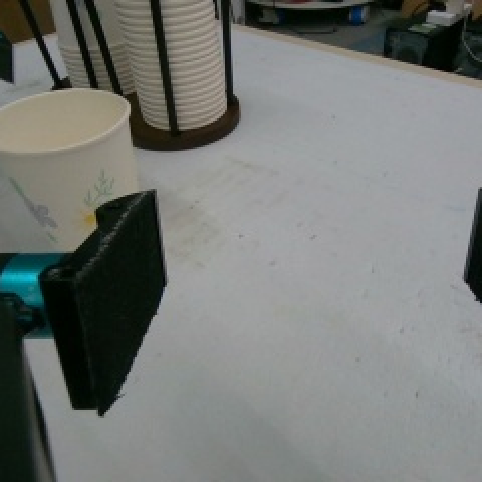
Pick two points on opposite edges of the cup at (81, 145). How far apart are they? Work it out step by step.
Actual size: about 6.7 cm
Edge pixels: (17, 190), (130, 113)
Apparent size = sqrt((130 - 17)^2 + (190 - 113)^2) = 137 px
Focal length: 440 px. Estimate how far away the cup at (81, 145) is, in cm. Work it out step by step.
Depth = focal length * actual size / apparent size = 440 * 6.7 / 137 = 21.5 cm
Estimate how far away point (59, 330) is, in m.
0.073
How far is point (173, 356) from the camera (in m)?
0.205
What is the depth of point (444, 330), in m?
0.213
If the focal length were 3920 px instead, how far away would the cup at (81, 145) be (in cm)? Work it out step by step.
Depth = focal length * actual size / apparent size = 3920 * 6.7 / 137 = 191.7 cm
